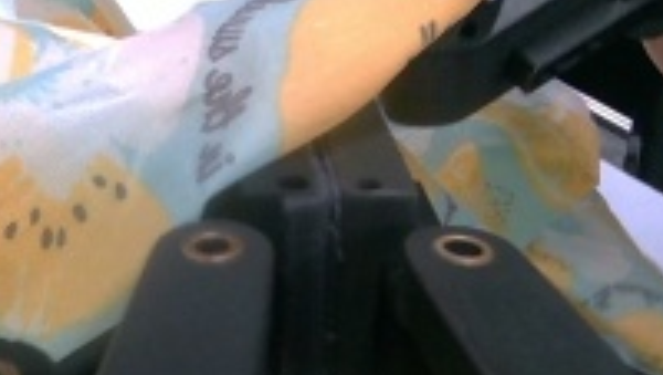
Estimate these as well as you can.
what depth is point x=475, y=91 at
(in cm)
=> 13.3
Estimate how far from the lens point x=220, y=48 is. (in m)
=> 0.095
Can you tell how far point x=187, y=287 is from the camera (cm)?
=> 6.8
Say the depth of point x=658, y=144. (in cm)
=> 93.1
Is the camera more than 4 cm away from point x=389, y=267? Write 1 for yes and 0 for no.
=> 1
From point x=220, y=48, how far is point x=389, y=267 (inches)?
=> 1.5
